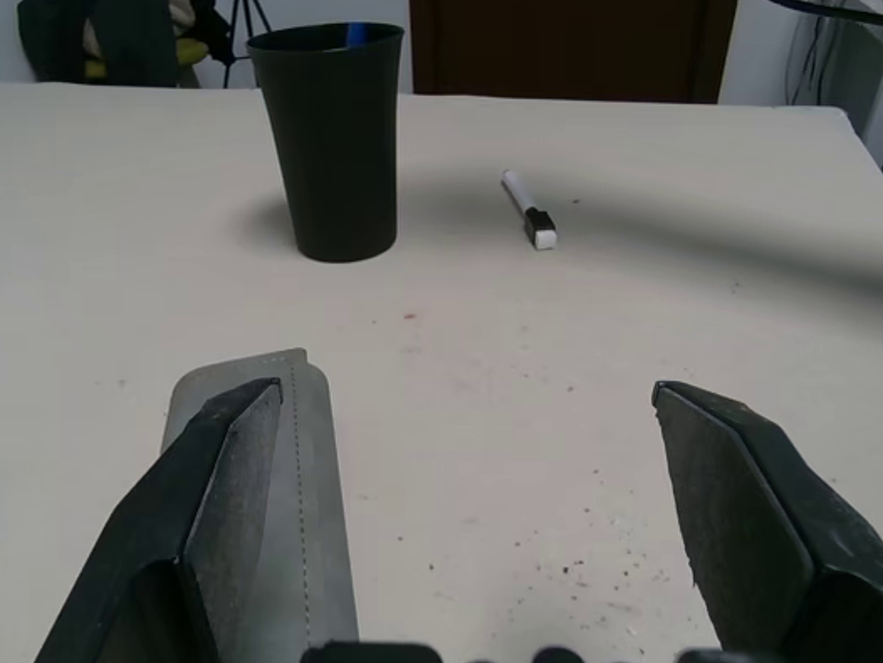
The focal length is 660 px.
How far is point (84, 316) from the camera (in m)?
0.337
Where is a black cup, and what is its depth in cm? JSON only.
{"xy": [328, 89], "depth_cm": 31.0}
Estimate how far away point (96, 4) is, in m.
1.423
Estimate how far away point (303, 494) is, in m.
0.190
